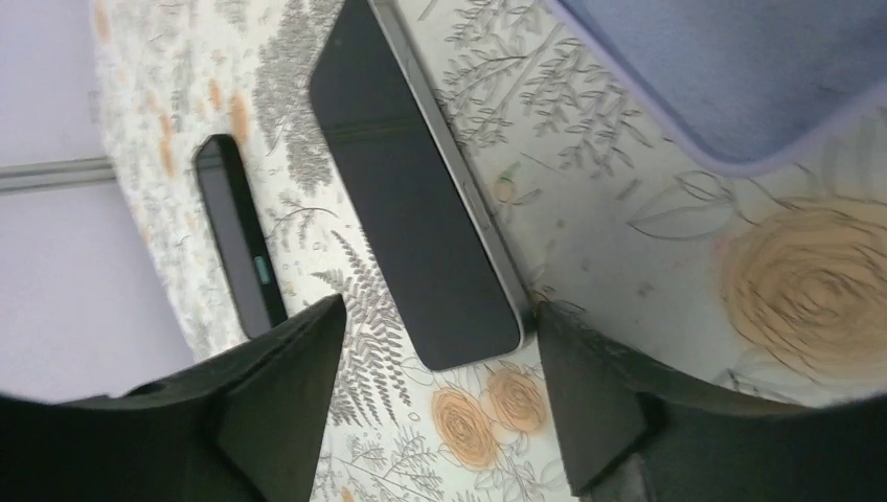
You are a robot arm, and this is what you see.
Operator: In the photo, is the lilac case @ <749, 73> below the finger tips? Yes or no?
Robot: No
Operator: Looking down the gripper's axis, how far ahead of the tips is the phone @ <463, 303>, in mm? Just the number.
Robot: 14
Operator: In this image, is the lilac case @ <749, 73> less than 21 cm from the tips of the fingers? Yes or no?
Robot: Yes
